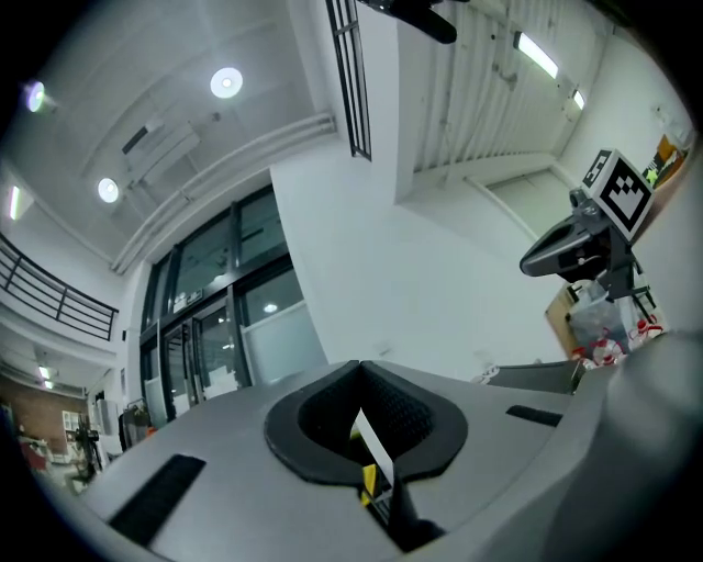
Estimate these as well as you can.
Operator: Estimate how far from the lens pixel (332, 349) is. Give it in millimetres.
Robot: 1043 mm.
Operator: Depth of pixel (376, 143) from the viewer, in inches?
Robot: 49.2 in.
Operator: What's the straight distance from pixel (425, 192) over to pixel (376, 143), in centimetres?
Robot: 72.2 cm.
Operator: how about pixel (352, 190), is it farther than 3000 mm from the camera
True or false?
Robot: False.
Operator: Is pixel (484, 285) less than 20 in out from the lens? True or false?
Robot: False.
